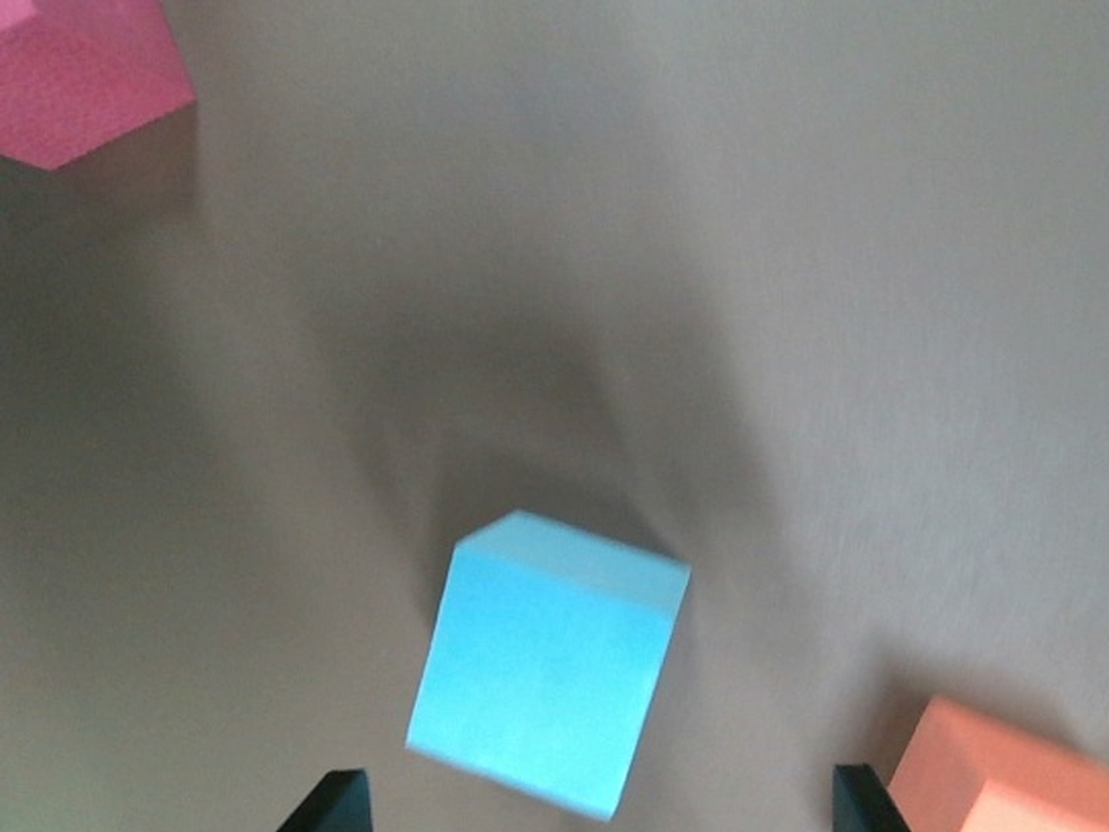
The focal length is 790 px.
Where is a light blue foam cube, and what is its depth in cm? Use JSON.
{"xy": [554, 625], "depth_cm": 20.5}
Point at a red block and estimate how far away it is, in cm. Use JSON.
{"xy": [92, 70], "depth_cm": 22.8}
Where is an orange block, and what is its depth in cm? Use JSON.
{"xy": [983, 792], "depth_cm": 20.1}
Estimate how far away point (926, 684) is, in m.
0.251
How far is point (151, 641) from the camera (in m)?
0.280
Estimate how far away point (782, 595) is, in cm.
25.2
